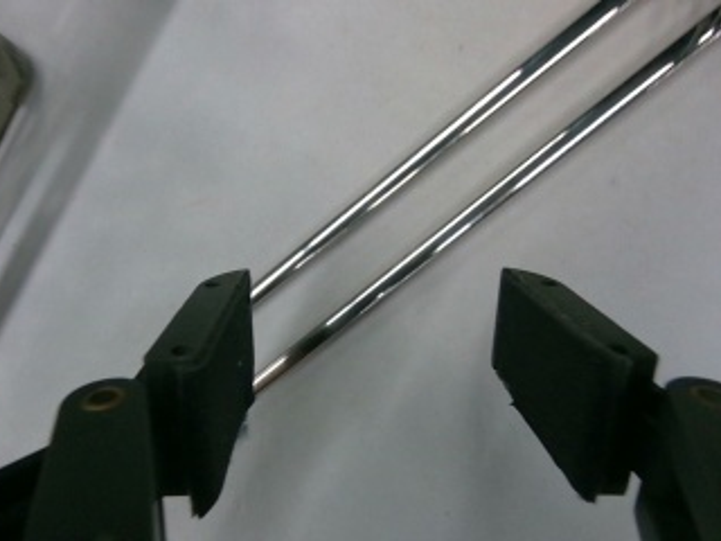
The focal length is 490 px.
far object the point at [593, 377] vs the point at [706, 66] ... The point at [706, 66]
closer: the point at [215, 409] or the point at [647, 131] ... The point at [215, 409]
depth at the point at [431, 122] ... 13.7 cm
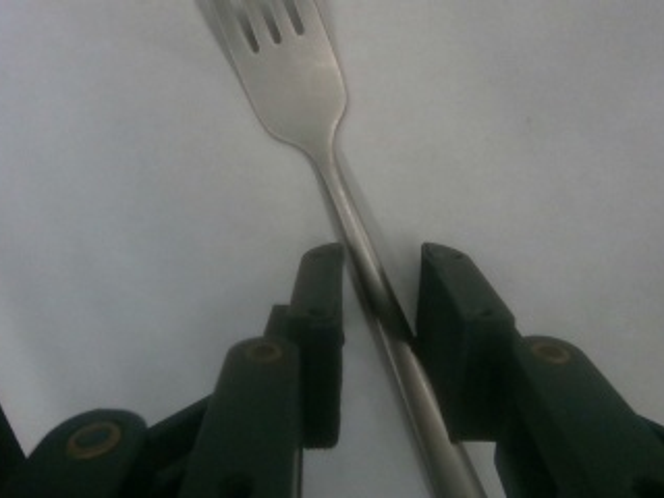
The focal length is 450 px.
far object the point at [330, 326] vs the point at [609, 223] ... The point at [609, 223]
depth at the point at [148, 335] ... 11.9 cm
